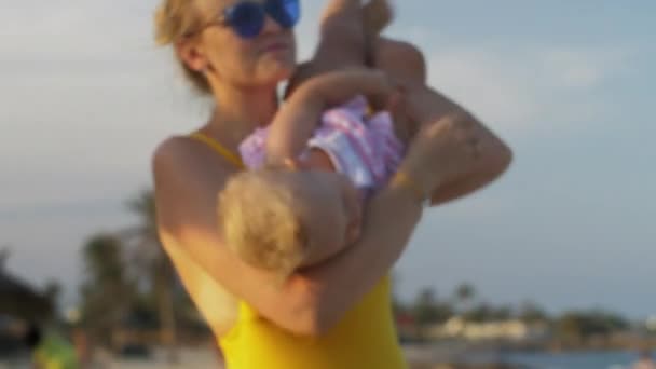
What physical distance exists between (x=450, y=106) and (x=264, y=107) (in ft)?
1.16

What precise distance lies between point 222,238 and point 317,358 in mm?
243

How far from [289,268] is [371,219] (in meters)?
0.20

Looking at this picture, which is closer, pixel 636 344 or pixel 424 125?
pixel 424 125

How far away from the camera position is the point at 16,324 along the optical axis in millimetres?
17000

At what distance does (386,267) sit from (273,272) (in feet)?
0.73

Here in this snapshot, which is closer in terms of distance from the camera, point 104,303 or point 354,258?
point 354,258

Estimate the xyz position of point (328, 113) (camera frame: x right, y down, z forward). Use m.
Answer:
(0.00, -0.11, 1.95)

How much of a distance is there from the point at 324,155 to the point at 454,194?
369mm

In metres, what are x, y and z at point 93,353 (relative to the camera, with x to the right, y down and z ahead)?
(-3.94, 2.83, 20.72)

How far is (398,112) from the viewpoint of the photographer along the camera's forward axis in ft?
6.78

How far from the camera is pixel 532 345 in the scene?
7931cm

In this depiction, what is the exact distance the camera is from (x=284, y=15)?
211 cm

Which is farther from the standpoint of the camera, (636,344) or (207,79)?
(636,344)

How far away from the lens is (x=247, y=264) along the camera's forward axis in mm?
1804

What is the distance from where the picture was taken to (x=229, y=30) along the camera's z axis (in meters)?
2.09

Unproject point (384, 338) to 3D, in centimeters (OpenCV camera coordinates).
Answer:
(9, 25, 204)

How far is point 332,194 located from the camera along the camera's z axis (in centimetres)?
169

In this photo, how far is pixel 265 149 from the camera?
76.7 inches

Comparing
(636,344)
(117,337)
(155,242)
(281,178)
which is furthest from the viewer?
(636,344)

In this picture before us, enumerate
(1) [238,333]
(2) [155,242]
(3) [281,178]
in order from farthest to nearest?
1. (2) [155,242]
2. (1) [238,333]
3. (3) [281,178]

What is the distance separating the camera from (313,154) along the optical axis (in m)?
1.86

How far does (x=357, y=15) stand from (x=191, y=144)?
15.4 inches
